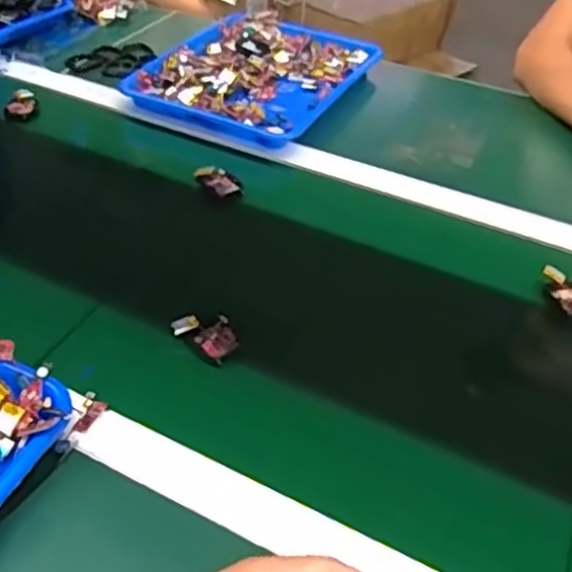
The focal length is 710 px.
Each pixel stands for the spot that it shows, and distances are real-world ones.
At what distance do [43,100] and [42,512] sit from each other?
0.563m

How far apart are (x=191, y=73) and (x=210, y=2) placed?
1.123ft

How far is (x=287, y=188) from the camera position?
0.790 metres

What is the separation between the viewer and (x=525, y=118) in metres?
0.957

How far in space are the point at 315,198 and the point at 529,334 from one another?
633 mm

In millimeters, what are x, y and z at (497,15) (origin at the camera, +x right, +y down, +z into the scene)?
(766, -997, 2712)

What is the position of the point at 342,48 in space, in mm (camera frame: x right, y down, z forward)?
(74, -328, 991)

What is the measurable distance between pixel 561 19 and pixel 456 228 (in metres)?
0.398

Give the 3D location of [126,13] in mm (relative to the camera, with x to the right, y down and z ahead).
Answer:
(-244, -411, 1053)

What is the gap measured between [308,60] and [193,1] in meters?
0.282

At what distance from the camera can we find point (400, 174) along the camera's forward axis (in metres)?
0.786

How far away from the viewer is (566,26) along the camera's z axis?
0.954 metres

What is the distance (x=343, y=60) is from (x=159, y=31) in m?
0.303

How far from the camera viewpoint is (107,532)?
1.596 ft

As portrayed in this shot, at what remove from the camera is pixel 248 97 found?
885 millimetres

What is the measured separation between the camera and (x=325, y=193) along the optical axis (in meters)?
0.786

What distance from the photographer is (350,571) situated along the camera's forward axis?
0.384 meters

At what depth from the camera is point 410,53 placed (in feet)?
7.742
